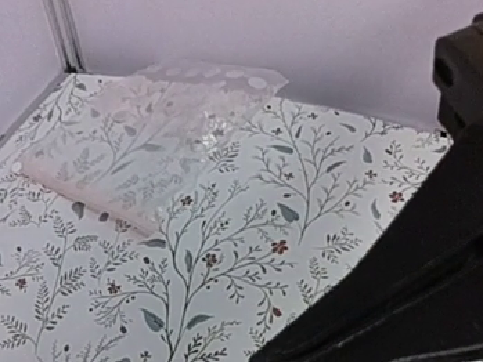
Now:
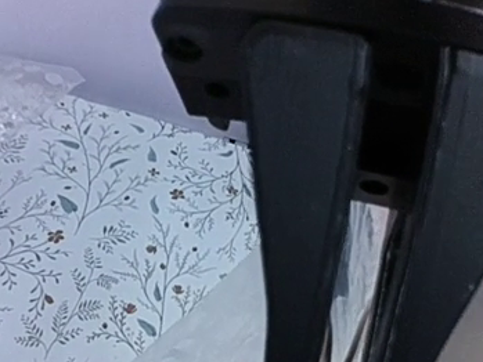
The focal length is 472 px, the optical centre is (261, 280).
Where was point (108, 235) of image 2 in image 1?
[332, 244]
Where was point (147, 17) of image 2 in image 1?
[343, 13]
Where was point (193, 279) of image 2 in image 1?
hidden
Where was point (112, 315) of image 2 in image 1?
hidden
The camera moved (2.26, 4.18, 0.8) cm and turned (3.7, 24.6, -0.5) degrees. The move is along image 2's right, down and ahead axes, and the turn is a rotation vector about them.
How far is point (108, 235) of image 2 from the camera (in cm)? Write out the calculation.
Match in image 1: (332, 244)
Lens distortion: too large to triangulate
Depth by eye ≈ 48.8 cm
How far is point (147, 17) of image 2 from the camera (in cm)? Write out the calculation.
Match in image 1: (343, 13)
Lens distortion: too large to triangulate
Depth by eye ≈ 57.6 cm
